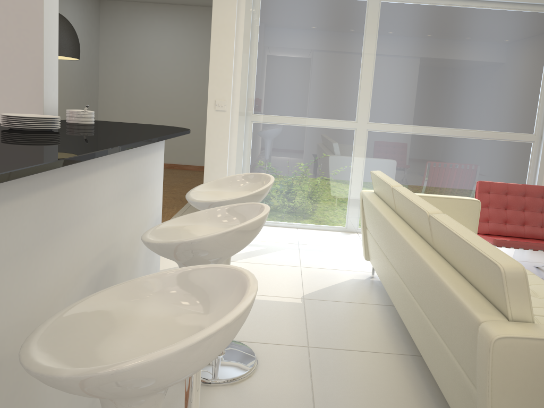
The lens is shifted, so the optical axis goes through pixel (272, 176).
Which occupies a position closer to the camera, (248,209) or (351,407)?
(248,209)

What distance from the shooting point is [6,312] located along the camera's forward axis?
1.09m

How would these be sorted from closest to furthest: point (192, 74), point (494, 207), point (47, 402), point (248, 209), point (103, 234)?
point (47, 402)
point (103, 234)
point (248, 209)
point (494, 207)
point (192, 74)

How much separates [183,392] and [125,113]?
7.91m

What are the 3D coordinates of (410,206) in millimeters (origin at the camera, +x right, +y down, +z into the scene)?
(769, 168, 2613)

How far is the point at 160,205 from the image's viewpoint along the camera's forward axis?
2.44 m

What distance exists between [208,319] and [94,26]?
911 centimetres

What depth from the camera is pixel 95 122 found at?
2620mm

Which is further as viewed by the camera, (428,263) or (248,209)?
(428,263)

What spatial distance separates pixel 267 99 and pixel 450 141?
6.89ft

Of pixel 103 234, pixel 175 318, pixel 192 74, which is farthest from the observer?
pixel 192 74

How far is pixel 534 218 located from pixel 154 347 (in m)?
4.38

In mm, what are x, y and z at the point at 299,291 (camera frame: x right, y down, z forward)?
(211, 876, 3560)

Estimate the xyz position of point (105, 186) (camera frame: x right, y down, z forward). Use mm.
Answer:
(-586, 35, 1655)

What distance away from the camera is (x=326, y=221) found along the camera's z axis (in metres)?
5.44

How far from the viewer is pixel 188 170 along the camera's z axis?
941cm

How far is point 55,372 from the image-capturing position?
2.42 ft

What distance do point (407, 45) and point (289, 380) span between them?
3.94m

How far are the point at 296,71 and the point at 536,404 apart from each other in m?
4.24

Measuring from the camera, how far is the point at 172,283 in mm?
1127

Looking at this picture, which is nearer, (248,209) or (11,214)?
(11,214)

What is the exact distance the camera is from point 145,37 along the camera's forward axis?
916 cm

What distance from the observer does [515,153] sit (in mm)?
5270
